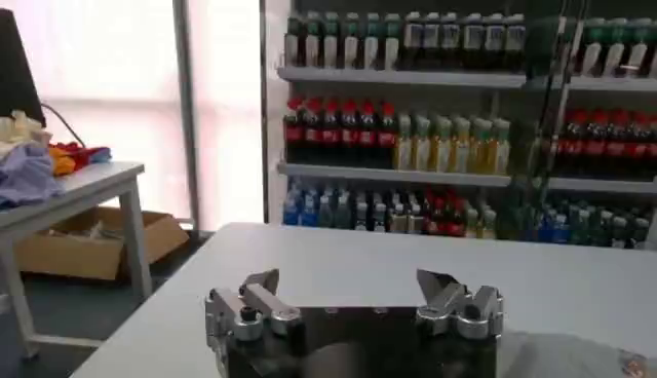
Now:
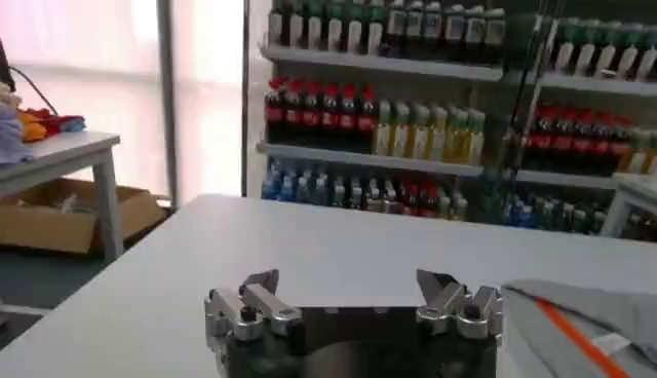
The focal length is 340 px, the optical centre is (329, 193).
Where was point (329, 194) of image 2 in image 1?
[352, 212]
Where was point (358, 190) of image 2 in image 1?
[382, 206]
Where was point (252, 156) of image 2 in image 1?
[272, 177]
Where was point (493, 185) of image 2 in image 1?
[523, 194]
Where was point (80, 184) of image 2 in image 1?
[107, 210]
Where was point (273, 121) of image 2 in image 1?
[292, 141]
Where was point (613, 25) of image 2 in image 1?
[642, 22]
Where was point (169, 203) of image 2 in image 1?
[192, 226]
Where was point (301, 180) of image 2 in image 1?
[322, 198]
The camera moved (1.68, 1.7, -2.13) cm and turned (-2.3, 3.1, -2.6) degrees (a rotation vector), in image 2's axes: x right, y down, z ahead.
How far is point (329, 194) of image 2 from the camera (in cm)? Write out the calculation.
In image 1: (352, 212)
Lens distortion: small
Corrected for the turn = (352, 212) rotated by (2.3, -3.1, 2.6) degrees = (333, 199)
Parallax in y = 199 - 194 = 5 px, too small to triangulate
Estimated depth ≈ 140.6 cm
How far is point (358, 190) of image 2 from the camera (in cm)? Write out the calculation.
In image 1: (382, 206)
Lens distortion: small
Corrected for the turn = (382, 206) rotated by (2.3, -3.1, 2.6) degrees = (363, 194)
Parallax in x = 363 - 358 = 5 px, too small to triangulate
Estimated depth ≈ 137.9 cm
